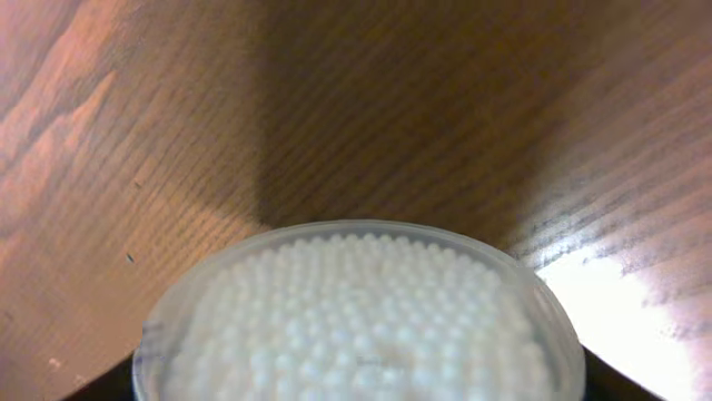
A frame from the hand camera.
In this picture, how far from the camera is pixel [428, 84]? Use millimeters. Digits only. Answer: 95
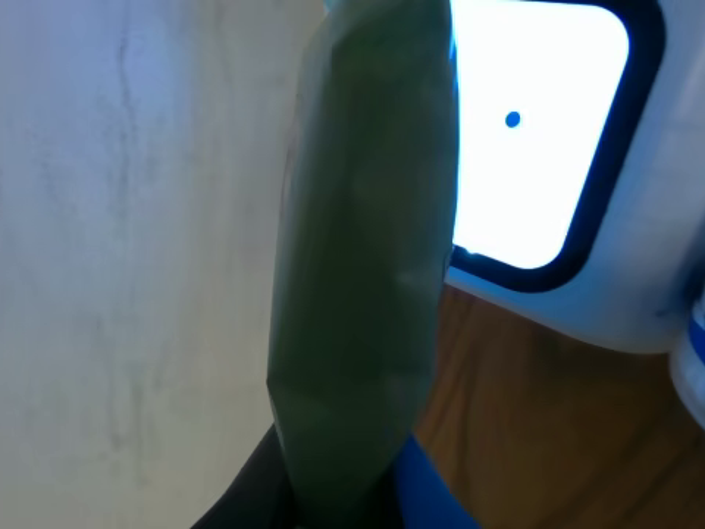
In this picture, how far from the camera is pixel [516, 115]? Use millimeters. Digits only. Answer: 120
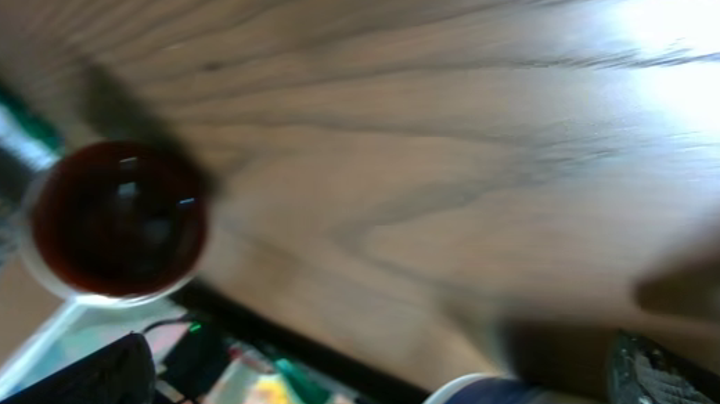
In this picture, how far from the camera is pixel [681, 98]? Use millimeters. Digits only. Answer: 57
